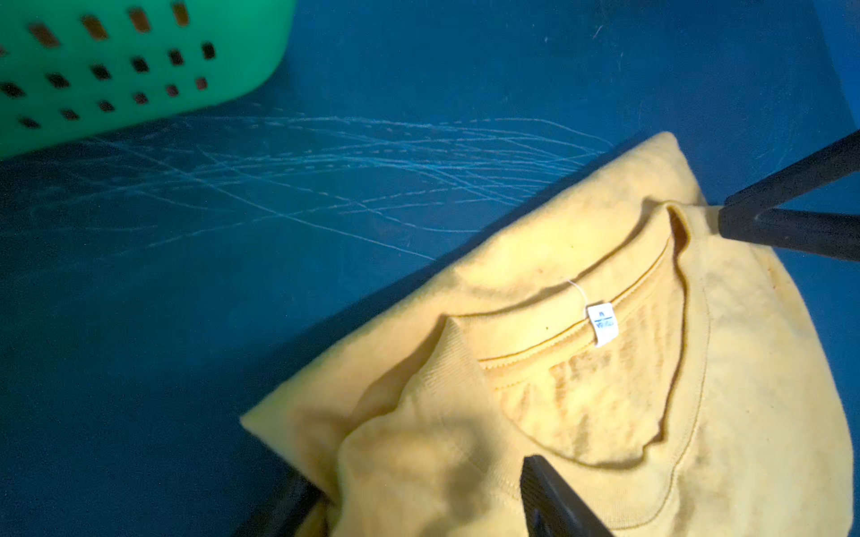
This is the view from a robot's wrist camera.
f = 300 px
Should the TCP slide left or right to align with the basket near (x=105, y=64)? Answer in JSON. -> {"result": "left"}
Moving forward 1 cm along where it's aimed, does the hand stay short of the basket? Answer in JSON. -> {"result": true}
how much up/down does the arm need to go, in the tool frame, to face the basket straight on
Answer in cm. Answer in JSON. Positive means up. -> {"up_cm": 9.8}
